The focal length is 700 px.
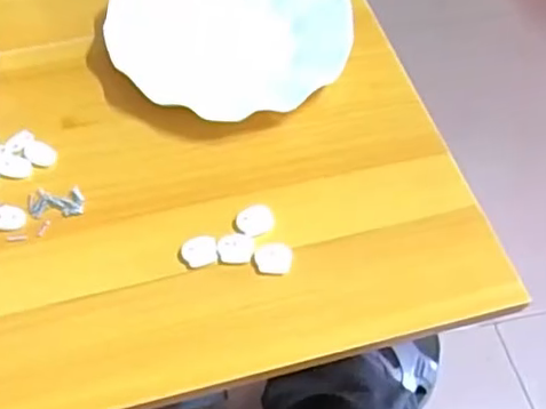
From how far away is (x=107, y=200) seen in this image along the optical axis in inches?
18.26

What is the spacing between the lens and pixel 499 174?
1411 mm

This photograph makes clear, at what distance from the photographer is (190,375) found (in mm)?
418

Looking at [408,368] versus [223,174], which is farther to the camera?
[408,368]

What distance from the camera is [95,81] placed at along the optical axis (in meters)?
0.523

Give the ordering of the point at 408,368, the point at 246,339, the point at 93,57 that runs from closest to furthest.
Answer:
1. the point at 246,339
2. the point at 93,57
3. the point at 408,368

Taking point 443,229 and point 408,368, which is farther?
point 408,368

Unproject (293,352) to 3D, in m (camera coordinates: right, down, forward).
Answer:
(0.012, 0.088, 0.419)

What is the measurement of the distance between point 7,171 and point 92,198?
0.064 m

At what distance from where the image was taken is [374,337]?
1.378 ft

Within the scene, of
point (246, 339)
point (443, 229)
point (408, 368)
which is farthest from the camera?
point (408, 368)

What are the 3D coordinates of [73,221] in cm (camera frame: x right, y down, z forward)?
(-13.0, 1.1, 45.4)

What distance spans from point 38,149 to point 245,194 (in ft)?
0.486

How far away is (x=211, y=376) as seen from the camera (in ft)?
1.369

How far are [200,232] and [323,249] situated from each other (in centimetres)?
7.9

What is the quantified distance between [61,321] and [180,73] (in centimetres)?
19.8

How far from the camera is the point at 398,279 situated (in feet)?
1.449

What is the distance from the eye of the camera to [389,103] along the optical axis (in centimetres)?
51.9

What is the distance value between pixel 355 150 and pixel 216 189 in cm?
10.4

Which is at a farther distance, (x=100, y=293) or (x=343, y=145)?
(x=343, y=145)

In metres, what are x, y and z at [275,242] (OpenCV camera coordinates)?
(0.001, 0.024, 0.449)

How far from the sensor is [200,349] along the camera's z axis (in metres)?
0.422

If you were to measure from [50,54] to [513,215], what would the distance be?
1.076 metres
